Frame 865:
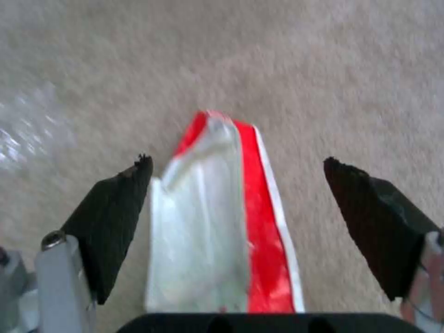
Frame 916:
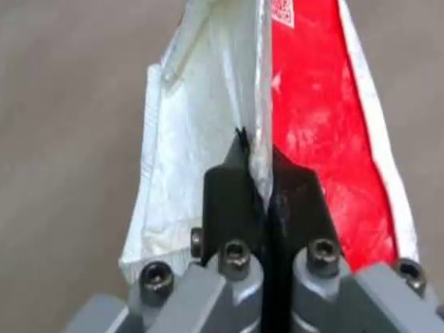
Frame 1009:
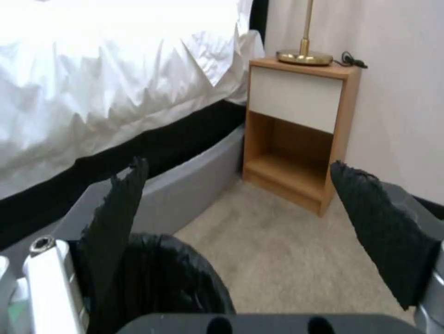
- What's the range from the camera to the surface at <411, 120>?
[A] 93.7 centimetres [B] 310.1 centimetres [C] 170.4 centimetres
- [A] 93.7 centimetres
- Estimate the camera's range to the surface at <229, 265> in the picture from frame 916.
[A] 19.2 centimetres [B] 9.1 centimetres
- [B] 9.1 centimetres
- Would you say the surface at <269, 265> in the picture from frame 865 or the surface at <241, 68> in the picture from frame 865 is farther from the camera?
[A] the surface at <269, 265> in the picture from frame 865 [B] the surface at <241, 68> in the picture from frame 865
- [B] the surface at <241, 68> in the picture from frame 865
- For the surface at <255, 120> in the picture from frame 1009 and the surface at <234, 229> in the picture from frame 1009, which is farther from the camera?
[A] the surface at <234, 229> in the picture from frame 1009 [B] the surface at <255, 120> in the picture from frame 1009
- [B] the surface at <255, 120> in the picture from frame 1009
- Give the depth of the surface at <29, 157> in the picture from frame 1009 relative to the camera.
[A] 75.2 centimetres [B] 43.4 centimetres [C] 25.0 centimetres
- [B] 43.4 centimetres
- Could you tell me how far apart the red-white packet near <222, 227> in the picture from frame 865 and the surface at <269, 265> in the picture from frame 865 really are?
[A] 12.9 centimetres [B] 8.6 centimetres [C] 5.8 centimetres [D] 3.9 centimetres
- [D] 3.9 centimetres
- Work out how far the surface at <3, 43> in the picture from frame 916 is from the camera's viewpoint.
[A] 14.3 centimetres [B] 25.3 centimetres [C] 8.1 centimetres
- [B] 25.3 centimetres
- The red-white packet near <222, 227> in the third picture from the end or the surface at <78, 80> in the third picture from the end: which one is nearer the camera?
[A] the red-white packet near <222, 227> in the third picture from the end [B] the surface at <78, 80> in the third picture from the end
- [A] the red-white packet near <222, 227> in the third picture from the end
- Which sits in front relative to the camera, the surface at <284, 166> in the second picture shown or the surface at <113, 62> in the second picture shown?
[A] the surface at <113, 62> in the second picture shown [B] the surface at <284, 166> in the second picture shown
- [B] the surface at <284, 166> in the second picture shown
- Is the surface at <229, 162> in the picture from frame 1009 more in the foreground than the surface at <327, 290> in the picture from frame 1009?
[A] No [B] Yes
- [A] No
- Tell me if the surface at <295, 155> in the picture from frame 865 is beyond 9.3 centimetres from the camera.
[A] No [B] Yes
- [B] Yes
